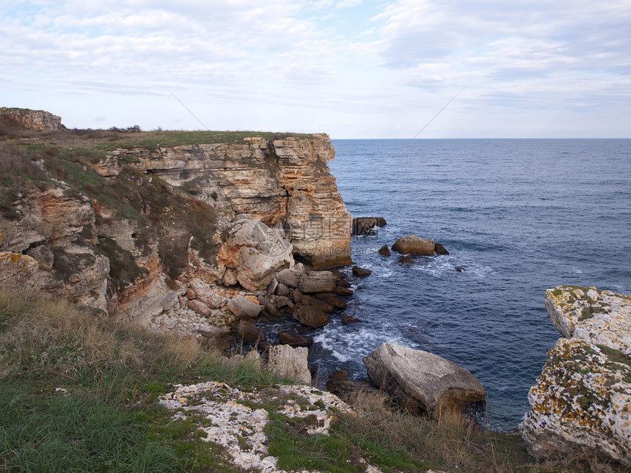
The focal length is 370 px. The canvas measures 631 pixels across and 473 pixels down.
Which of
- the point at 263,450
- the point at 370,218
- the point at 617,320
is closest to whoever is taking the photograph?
the point at 263,450

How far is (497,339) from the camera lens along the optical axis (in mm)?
20891

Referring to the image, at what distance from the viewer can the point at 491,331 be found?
71.3 ft

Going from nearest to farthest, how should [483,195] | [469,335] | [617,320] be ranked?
[617,320] → [469,335] → [483,195]

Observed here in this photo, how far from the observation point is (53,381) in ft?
22.9

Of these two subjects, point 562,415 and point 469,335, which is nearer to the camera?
point 562,415

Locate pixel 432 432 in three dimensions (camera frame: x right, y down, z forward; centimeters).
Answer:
(279, 468, 877)

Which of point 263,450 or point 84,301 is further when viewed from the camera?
point 84,301

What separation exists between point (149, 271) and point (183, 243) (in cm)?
400

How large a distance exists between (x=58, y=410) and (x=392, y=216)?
47.7 metres

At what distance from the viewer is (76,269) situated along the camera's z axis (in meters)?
16.9

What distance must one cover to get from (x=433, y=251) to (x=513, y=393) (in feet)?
66.1

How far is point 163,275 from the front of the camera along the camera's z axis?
75.4 feet

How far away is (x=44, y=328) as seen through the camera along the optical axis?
8117 mm

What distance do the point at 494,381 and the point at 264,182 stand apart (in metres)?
22.1

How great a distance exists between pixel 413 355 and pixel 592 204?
50.9m

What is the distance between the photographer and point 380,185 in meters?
79.0

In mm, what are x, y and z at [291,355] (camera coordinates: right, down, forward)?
(-1166, 5812, 17953)

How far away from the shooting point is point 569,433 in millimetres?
8656

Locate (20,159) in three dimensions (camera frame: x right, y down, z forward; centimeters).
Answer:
(-1462, -382, 1822)

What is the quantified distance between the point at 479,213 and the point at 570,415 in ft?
154

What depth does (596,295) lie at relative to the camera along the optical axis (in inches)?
431

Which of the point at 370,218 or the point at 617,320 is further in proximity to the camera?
the point at 370,218
